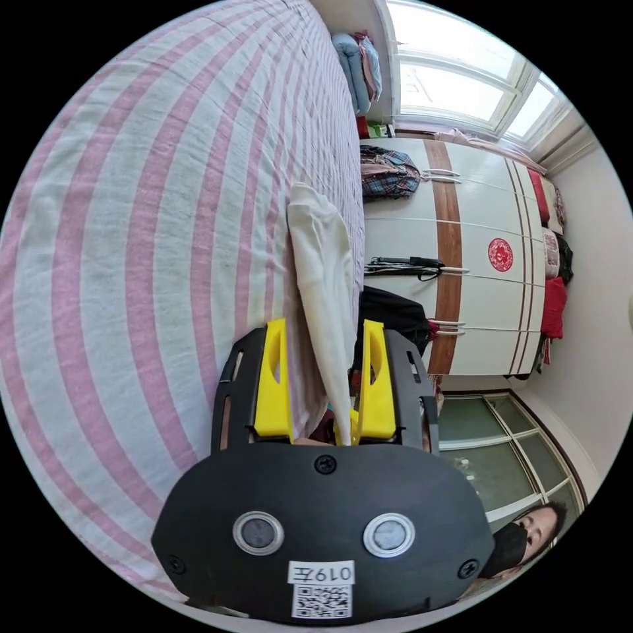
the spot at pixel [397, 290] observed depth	204cm
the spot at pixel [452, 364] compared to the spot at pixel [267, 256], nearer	The spot at pixel [267, 256]
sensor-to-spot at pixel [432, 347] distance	203cm
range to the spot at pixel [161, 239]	8cm
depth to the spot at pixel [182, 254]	10cm
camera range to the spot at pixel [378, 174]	158cm
